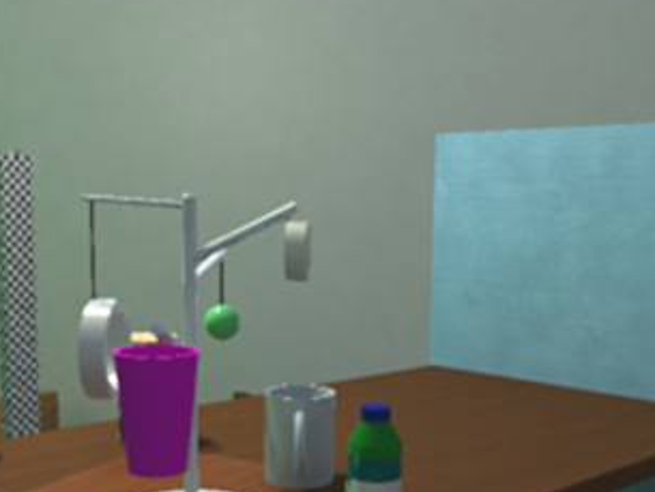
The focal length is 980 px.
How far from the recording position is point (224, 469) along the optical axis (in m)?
1.136

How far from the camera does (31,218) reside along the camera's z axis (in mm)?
2342

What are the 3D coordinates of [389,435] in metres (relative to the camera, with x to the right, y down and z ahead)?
(0.061, 0.185, 0.947)

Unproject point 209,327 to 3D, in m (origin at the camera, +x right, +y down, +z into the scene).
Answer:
(-0.133, 0.092, 1.092)

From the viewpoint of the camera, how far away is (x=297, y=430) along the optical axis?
1029 millimetres

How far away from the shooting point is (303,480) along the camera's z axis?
1064 mm

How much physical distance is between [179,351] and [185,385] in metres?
0.051

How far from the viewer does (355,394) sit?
1.602m

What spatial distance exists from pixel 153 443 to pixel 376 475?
0.273 metres

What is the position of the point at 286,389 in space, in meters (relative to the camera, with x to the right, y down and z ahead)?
(-0.048, 0.168, 1.131)

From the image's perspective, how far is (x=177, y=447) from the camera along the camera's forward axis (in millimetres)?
757

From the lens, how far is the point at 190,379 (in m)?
0.759

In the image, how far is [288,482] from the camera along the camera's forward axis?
1065mm

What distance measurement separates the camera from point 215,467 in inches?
45.07
